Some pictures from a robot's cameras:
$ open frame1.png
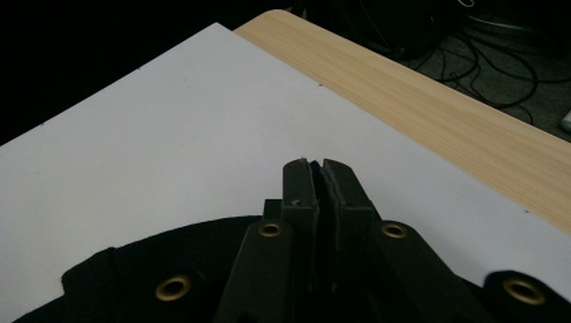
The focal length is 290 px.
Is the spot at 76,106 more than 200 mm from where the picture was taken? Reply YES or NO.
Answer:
YES
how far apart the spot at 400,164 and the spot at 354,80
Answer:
135 mm
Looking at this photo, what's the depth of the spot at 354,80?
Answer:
328 mm
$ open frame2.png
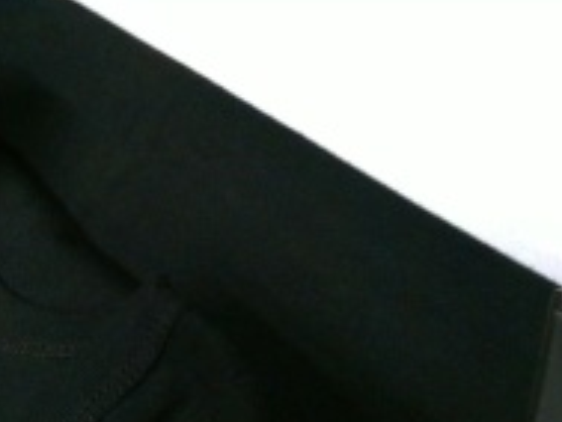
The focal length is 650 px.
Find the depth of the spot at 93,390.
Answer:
173 mm
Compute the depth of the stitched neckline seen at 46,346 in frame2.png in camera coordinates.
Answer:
182 mm
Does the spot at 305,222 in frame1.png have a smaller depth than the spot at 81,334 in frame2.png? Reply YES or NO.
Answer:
YES
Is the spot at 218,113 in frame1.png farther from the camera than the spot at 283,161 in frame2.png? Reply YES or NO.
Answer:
YES
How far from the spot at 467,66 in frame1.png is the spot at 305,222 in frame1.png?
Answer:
1453 mm
